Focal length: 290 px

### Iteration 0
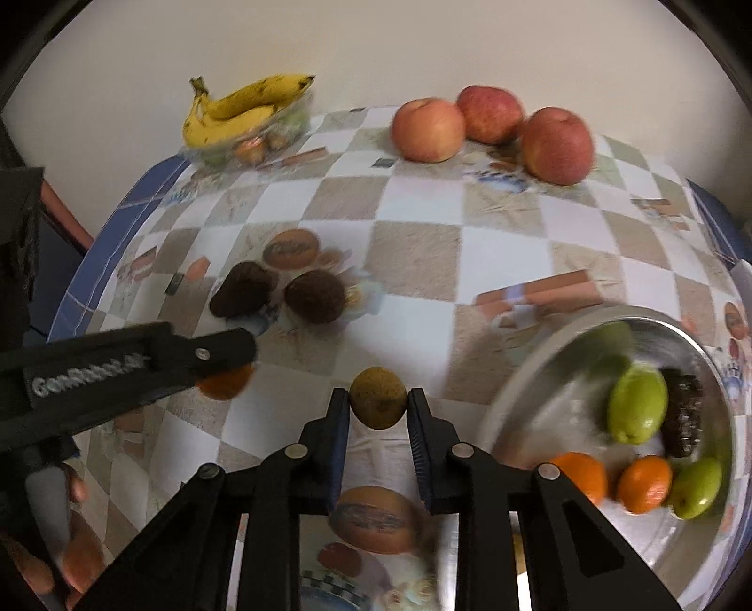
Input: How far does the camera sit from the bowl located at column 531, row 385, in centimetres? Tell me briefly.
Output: Approximately 12.2 centimetres.

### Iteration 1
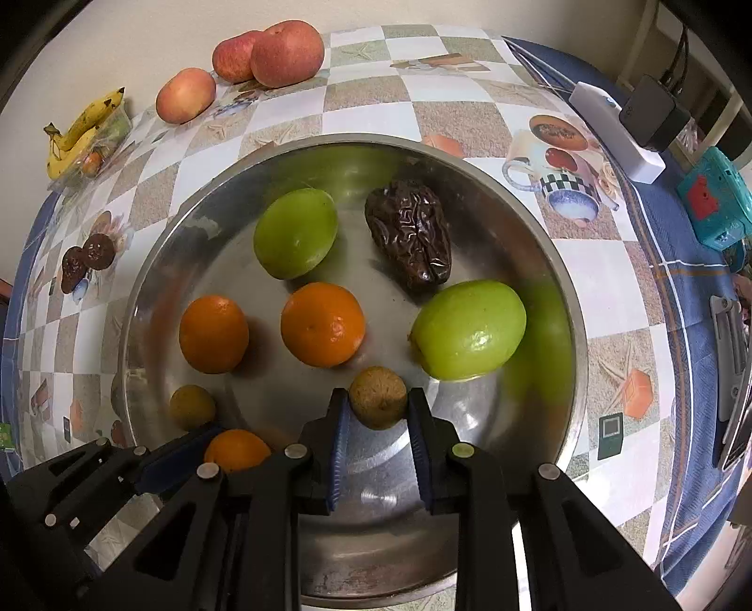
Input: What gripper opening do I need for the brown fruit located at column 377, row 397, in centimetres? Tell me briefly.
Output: Roughly 2.3 centimetres.
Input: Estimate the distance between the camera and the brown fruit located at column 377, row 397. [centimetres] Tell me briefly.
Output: Approximately 11.0 centimetres.
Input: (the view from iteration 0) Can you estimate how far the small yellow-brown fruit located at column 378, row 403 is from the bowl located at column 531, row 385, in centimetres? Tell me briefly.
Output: Straight line: 7.4 centimetres.
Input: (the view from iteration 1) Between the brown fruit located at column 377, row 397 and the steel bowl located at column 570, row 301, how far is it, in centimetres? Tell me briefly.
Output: Looks like 9.1 centimetres.
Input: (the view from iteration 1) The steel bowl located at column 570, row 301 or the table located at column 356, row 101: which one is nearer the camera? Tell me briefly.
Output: The steel bowl is closer.
